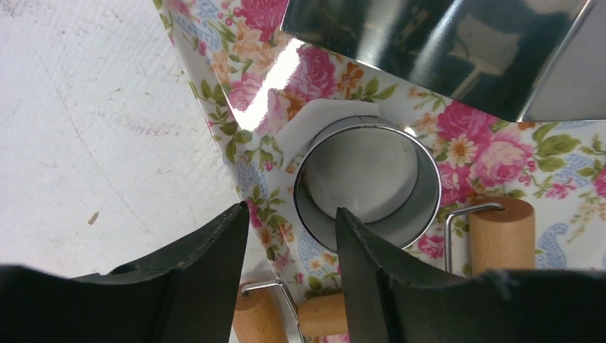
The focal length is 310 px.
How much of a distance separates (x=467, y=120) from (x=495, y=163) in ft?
0.104

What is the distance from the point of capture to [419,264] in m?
0.079

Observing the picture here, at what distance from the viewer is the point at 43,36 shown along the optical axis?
0.170m

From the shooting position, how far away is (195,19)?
160 millimetres

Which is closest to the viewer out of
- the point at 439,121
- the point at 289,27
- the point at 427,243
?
the point at 289,27

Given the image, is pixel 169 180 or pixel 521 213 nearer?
pixel 521 213

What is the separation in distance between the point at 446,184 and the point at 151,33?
186 millimetres

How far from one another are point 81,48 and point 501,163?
245mm

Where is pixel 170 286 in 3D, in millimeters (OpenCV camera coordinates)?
(-27, 23, 64)

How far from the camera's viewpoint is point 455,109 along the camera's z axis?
16.6cm

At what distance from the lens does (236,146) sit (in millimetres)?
175

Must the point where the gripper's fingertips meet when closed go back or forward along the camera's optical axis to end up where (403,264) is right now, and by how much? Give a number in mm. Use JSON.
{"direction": "back", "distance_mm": 72}

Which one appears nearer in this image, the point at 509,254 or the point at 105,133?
the point at 509,254

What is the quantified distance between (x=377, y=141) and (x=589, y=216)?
0.449 feet

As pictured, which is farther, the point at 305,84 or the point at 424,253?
the point at 424,253

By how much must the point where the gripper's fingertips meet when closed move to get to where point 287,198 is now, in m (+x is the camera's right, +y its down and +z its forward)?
(-0.003, -0.003, 0.041)

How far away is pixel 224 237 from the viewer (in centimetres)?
10.4

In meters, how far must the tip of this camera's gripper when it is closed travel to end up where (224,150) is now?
0.051

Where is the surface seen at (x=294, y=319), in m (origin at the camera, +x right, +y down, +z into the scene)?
(-0.005, 0.102, 0.219)

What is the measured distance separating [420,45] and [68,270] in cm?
27.6

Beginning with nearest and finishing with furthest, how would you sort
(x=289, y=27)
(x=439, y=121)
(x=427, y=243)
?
(x=289, y=27), (x=439, y=121), (x=427, y=243)

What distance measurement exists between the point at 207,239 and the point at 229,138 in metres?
0.087

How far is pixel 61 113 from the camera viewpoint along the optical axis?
18.4 centimetres

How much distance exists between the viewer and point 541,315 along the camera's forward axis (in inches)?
1.18

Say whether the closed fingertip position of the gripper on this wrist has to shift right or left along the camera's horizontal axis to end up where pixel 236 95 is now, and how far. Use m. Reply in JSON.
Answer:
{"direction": "left", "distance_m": 0.031}

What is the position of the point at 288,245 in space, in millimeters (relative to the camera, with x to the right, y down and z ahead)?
(-8, 46, 202)

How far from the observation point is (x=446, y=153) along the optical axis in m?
0.174
